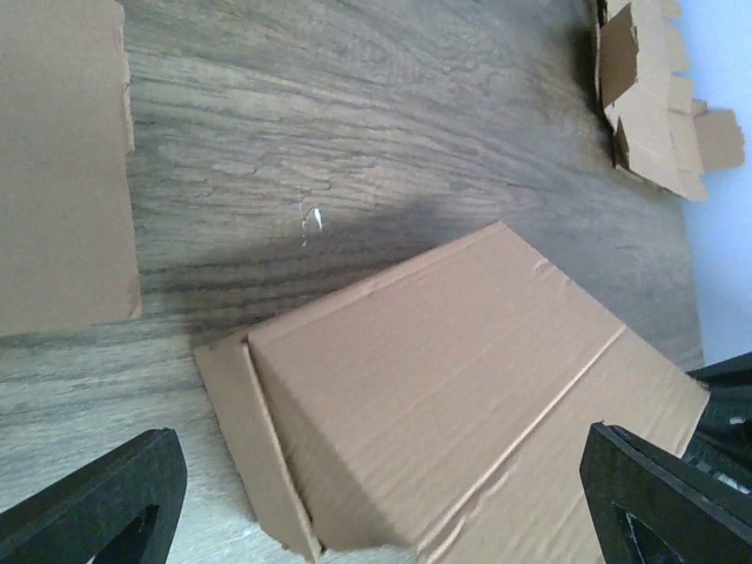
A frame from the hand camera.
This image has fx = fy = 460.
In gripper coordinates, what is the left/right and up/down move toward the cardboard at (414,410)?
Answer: It's 1.1cm to the right and 4.0cm down.
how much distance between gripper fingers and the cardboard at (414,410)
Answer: Distance is 7.4cm.
